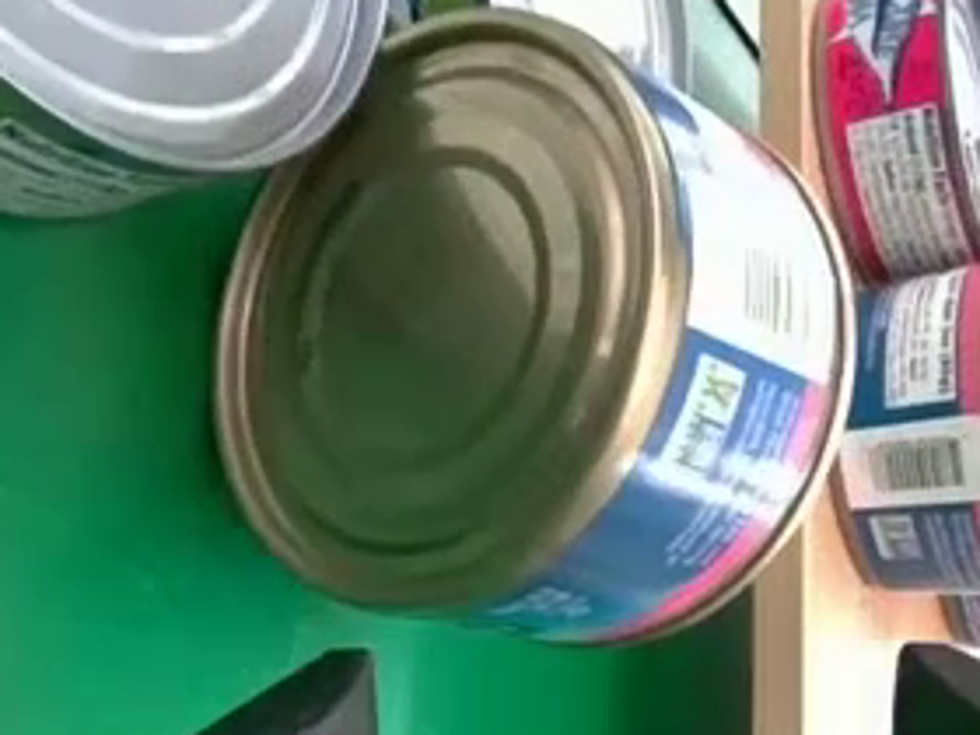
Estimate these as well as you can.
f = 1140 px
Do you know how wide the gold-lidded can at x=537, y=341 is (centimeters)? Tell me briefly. Something like 8.4 centimetres.
